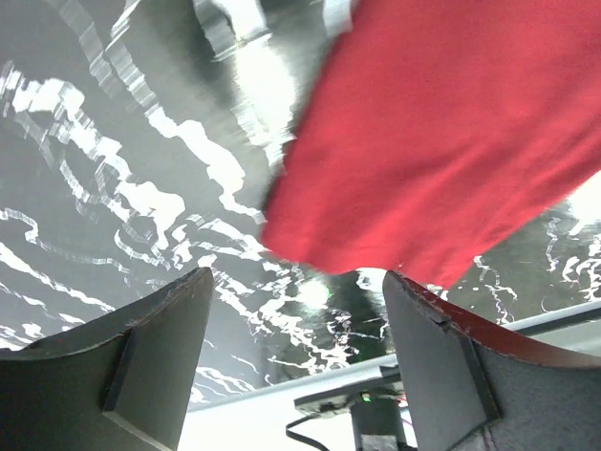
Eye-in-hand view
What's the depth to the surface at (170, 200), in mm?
Its depth is about 236mm.

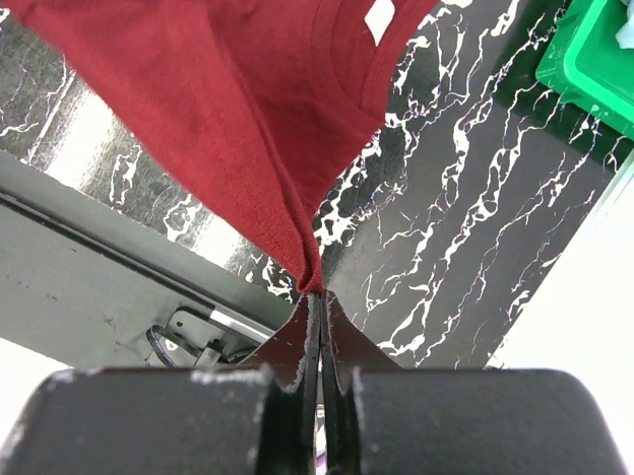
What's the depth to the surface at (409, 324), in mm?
Its depth is about 439mm.

